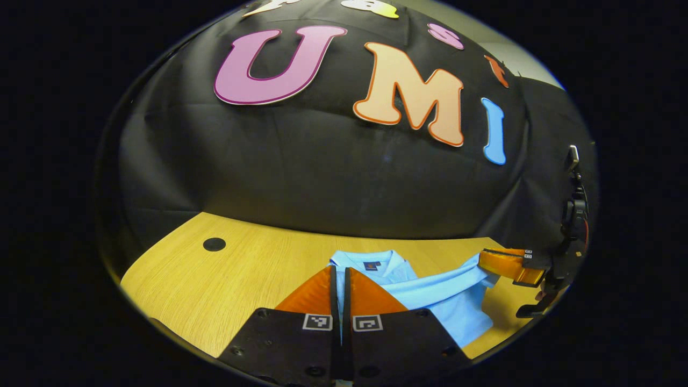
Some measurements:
lens-to-point column 415, row 105 distance - 34 cm
camera range to point column 427, row 199 - 43 cm
Euclidean point column 370, row 113–point column 427, row 199 - 29 cm
